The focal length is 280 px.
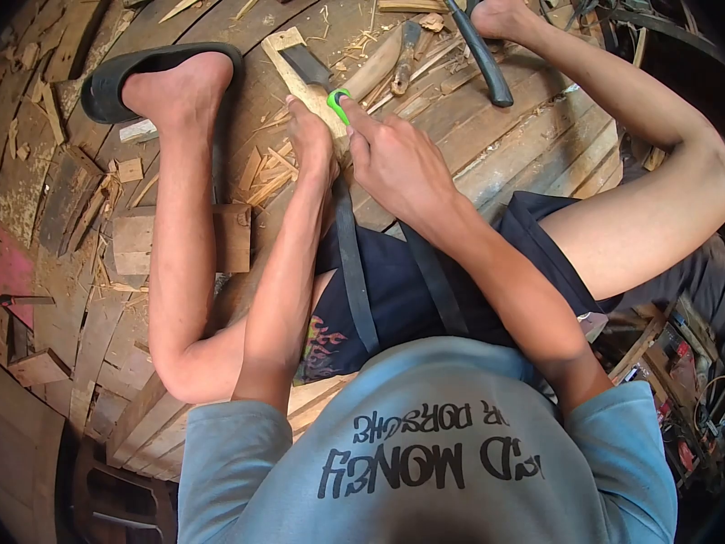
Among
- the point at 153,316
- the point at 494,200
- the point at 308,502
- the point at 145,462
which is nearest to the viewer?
the point at 308,502

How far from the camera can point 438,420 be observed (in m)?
0.170

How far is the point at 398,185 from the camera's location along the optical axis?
0.738ft

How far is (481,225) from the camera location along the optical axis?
0.225 metres

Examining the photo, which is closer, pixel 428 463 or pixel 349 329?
pixel 428 463

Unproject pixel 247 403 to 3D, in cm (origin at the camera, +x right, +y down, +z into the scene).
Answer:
(-11.0, 12.6, 23.1)

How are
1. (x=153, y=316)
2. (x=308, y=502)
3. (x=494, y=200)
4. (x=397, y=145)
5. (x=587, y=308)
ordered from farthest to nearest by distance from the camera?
1. (x=494, y=200)
2. (x=153, y=316)
3. (x=587, y=308)
4. (x=397, y=145)
5. (x=308, y=502)

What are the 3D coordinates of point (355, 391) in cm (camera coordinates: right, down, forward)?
(-0.5, 9.8, 21.6)

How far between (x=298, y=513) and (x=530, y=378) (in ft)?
1.008

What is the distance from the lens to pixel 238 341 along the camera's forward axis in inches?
13.59

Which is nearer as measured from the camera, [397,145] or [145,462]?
[397,145]

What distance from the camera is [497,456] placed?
135mm

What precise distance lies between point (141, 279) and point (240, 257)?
0.774ft

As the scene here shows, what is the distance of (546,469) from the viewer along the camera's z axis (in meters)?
0.125

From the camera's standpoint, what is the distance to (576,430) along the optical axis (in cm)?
15.7

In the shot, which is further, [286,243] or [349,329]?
[349,329]

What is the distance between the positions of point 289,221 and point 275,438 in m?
0.228

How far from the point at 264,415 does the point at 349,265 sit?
202mm

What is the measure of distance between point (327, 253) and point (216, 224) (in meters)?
0.180

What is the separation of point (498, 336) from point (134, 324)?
2.270 feet

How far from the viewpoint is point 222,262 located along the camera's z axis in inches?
16.33

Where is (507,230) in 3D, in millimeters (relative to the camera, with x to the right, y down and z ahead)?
(189, -55, 325)

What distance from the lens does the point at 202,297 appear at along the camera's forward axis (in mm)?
323
